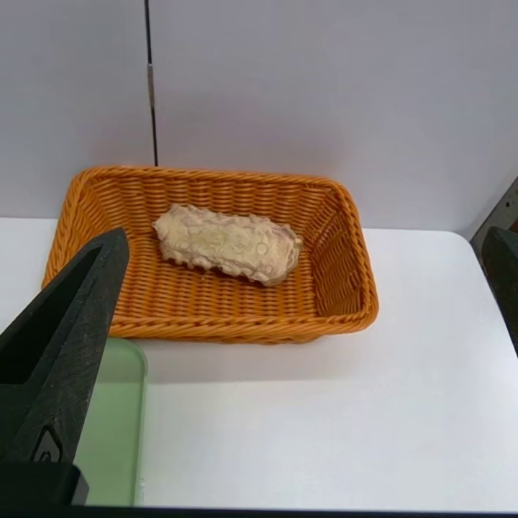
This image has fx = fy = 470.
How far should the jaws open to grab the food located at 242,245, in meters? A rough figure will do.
0.06 meters

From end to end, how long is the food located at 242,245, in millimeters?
158 millimeters

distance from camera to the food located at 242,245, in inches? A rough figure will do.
19 inches

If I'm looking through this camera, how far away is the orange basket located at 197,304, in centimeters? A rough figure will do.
49 centimeters

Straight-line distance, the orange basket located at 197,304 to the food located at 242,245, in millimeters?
78 millimeters

